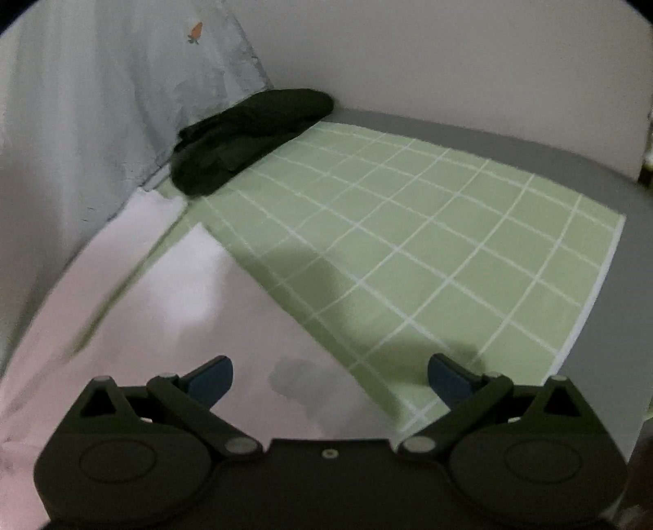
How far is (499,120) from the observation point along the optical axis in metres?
0.24

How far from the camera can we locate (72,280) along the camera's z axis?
439 mm

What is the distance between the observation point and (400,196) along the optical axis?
0.25m

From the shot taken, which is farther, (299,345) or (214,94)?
(214,94)

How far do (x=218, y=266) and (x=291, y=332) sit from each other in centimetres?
10.5

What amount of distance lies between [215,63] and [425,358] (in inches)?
25.22

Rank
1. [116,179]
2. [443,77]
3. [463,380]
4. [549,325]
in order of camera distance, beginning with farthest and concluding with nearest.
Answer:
1. [116,179]
2. [443,77]
3. [549,325]
4. [463,380]

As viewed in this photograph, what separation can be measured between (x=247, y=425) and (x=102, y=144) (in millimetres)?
575

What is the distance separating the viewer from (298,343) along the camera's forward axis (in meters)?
0.20

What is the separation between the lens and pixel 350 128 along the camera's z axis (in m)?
0.37

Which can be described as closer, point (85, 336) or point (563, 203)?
point (563, 203)

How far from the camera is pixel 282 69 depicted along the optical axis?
44.6cm

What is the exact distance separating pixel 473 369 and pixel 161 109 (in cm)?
64.3

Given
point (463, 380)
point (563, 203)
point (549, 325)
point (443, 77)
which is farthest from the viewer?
point (443, 77)

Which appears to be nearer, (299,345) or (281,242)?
(299,345)

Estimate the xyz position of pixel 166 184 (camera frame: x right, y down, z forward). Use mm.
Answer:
(-322, -201, 505)

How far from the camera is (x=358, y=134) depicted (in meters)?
0.35

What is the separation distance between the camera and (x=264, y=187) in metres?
0.34

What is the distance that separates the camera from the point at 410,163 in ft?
0.92

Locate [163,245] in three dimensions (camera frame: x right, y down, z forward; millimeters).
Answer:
(-223, -55, 356)

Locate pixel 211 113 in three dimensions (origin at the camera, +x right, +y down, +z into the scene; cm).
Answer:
(-25.4, -36.8, 52.9)

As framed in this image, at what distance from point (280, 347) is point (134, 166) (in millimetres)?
538

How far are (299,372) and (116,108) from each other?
0.58m
